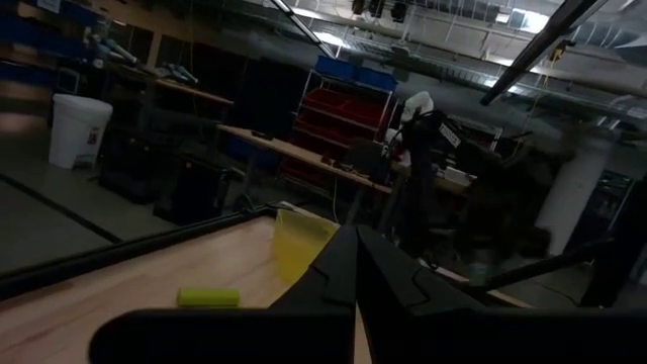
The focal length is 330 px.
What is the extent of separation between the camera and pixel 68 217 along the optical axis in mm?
2108

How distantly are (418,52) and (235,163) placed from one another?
2.701m

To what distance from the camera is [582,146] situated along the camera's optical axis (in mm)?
4353

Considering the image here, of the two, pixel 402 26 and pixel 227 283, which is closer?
pixel 227 283

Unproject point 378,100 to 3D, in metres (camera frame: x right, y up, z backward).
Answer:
(0.606, 0.968, -3.754)

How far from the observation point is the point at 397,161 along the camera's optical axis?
278.4 centimetres

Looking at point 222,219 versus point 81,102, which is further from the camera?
point 81,102

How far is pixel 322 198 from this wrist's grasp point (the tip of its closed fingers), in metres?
4.119

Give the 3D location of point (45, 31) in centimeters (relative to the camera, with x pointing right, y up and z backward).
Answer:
(-311.5, 170.6, -361.2)

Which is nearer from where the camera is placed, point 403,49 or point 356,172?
point 356,172

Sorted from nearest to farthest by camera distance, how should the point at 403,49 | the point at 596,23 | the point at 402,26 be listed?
the point at 596,23, the point at 402,26, the point at 403,49

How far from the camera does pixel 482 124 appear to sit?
4.537m

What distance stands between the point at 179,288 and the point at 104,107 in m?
3.172

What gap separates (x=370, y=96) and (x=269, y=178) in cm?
176.0

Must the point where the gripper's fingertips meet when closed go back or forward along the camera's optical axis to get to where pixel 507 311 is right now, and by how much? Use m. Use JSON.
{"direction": "back", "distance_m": 0.074}

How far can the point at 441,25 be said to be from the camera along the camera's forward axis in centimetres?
360.2

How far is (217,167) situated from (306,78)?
2064 mm

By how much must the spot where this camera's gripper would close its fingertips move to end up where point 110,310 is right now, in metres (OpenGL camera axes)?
(-0.246, -0.119, -0.246)

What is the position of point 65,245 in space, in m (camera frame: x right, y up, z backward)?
(-1.474, -0.340, -1.832)

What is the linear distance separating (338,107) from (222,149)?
1494mm

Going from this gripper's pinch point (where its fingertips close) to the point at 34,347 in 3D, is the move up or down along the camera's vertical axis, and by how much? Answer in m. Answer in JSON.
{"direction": "down", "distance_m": 0.124}

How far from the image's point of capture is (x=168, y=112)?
11.111ft

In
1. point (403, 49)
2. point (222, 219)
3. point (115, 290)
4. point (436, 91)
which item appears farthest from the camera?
point (436, 91)

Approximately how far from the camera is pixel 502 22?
122.58 inches

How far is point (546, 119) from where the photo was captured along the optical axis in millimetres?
4392

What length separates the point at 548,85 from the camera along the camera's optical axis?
13.005 ft

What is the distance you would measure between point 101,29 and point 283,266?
4.654 metres
